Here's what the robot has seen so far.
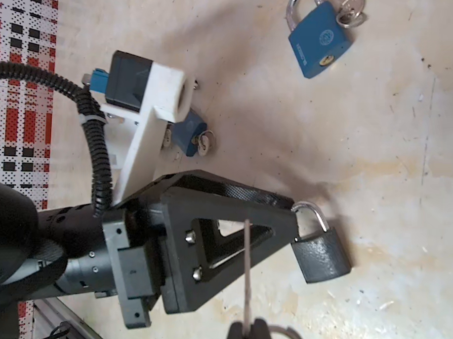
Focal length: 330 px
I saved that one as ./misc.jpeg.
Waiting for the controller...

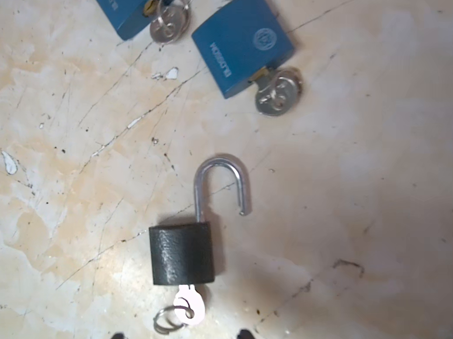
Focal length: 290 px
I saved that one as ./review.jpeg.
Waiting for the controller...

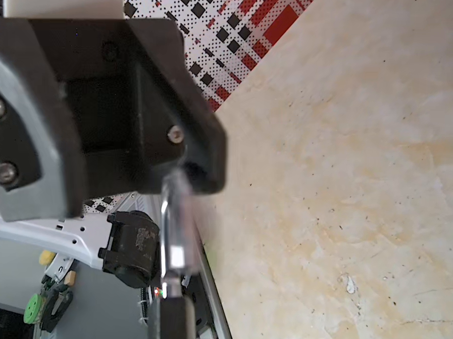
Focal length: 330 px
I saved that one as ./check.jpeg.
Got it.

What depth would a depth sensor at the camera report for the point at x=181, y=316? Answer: 8.3 cm
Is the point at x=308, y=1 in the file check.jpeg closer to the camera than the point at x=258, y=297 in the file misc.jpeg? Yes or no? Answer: No
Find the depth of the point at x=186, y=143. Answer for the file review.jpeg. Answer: 15.8 cm
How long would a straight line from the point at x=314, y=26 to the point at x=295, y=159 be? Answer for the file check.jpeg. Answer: 23.9 cm
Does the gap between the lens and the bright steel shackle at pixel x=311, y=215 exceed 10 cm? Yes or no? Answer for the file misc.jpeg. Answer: Yes
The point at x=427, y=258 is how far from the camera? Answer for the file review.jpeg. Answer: 14.2 cm
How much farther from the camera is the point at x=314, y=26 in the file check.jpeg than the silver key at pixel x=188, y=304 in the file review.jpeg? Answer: 44.5 cm
